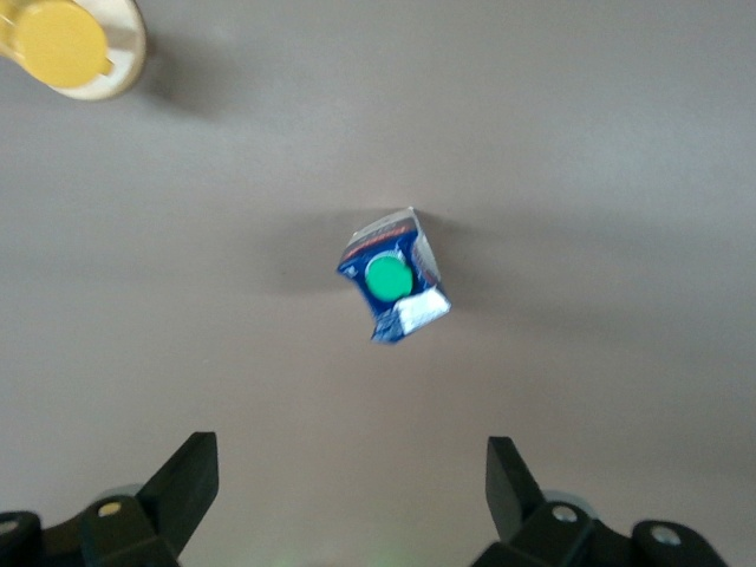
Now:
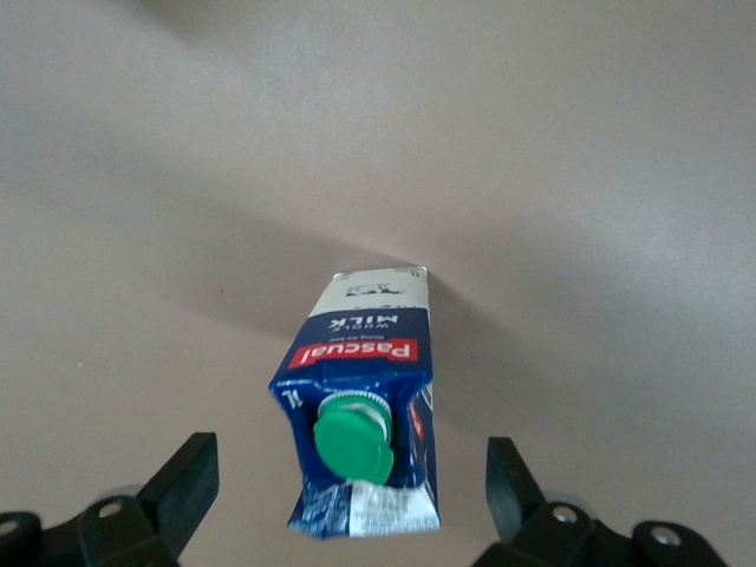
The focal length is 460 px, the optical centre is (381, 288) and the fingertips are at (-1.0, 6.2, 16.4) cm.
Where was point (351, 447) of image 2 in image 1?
[389, 278]
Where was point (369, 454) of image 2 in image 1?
[398, 277]
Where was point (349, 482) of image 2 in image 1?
[395, 303]
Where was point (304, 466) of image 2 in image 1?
[369, 303]
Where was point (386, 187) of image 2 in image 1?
[367, 163]
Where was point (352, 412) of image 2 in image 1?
[383, 260]
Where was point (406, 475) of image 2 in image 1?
[420, 284]
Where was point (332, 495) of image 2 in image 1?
[390, 316]
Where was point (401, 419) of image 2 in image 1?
[409, 257]
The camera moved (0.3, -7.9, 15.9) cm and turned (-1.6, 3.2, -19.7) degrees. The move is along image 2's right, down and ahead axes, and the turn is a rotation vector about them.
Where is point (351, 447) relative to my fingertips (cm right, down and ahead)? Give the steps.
Match in image 1: (389, 278)
Lens distortion: small
Corrected for the turn = (389, 278) rotated by (1.6, -3.2, 19.7) degrees = (369, 264)
Disparity in y = 264 - 447 = -183 px
Pixels from centre = 264 - 288 = -24 px
Depth = (focal length × move down - pixels from centre × move ahead) / disparity = (460 × (-7.9) - (-24) × 15.9) / (-183) = (-3634 - (-381.6)) / (-183) = -3252.4 / (-183) = 17.8 cm
Right of the camera = (x - centre x) × depth / focal length = (351 - 381) × 17.8 / 460 = -1.2 cm
Down from the camera = (y - centre y) × depth / focal length = (447 - 288) × 17.8 / 460 = 6.2 cm
Offset = (right, down, depth) - fingertips = (-1.2, 6.2, 17.8) - (-1.0, 6.2, 16.4) = (-0.2, 0.0, 1.4) cm
Is that point where the fingertips would close? maybe
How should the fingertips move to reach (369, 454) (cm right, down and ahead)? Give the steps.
Match in image 1: (398, 277)
Lens distortion: small
Corrected for the turn = (398, 277) rotated by (1.6, -3.2, 19.7) degrees = (378, 266)
Disparity in y = 266 - 454 = -188 px
Pixels from centre = 266 - 288 = -22 px
Depth = (focal length × move down - pixels from centre × move ahead) / disparity = (460 × (-7.9) - (-22) × 15.9) / (-188) = (-3634 - (-349.8)) / (-188) = -3284.2 / (-188) = 17.5 cm
Right of the camera = (x - centre x) × depth / focal length = (369 - 381) × 17.5 / 460 = -0.5 cm
Down from the camera = (y - centre y) × depth / focal length = (454 - 288) × 17.5 / 460 = 6.3 cm
Offset = (right, down, depth) - fingertips = (-0.5, 6.3, 17.5) - (-1.0, 6.2, 16.4) = (0.5, 0.1, 1.1) cm
Is that point where the fingertips would close? maybe
